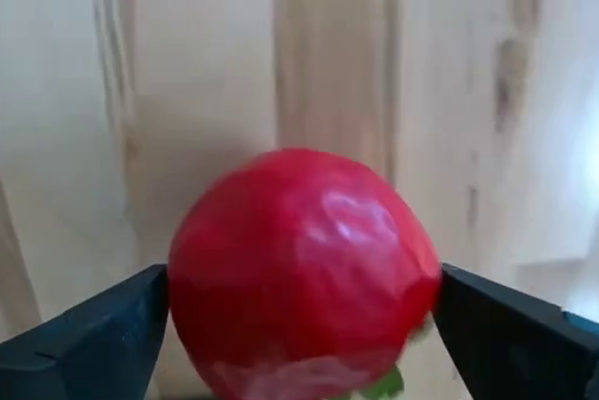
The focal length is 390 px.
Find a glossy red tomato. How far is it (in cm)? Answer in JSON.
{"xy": [305, 271], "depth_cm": 8.0}
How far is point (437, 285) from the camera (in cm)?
9.5
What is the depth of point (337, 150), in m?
0.132
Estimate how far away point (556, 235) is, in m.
0.156
